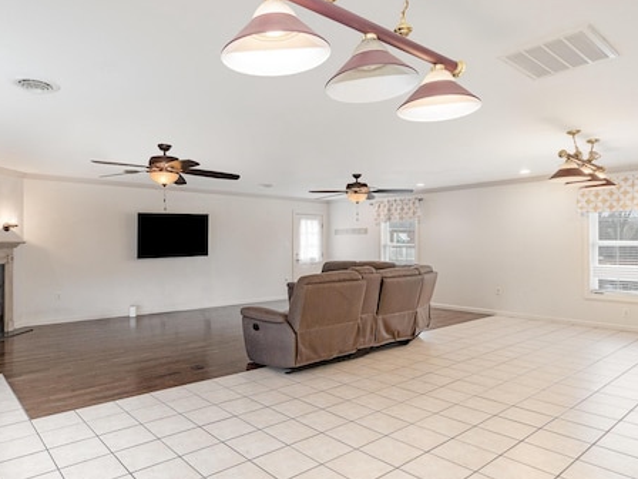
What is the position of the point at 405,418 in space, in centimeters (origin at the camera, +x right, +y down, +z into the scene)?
(68, 143, 349)

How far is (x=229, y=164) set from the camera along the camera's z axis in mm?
6285

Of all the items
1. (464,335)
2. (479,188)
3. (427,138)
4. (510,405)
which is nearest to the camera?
(510,405)

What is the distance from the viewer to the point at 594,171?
5413 mm

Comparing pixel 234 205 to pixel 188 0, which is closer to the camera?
pixel 188 0

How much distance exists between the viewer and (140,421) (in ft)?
10.6

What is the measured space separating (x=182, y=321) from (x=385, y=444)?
5.31m

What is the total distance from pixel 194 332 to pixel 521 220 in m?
6.20

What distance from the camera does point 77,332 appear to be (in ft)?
20.6

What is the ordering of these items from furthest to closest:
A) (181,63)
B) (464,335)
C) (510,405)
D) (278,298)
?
1. (278,298)
2. (464,335)
3. (510,405)
4. (181,63)

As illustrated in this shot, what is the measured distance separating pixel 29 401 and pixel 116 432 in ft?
3.90

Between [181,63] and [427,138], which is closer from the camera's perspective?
[181,63]

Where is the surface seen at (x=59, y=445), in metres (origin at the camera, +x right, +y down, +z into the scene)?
(-1.82, 1.44, 2.80)

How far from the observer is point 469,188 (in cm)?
904

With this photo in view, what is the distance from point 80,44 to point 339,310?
3.57 meters

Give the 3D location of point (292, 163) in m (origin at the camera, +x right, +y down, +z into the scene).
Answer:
(-0.40, -1.11, 6.26)

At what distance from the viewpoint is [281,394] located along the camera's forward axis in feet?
13.0

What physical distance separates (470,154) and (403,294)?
209cm

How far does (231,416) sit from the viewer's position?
3399mm

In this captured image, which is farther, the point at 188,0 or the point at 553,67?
the point at 553,67

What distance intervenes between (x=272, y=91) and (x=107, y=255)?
5.78 meters

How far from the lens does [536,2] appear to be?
90.0 inches

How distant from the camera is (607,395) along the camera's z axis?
13.8 feet
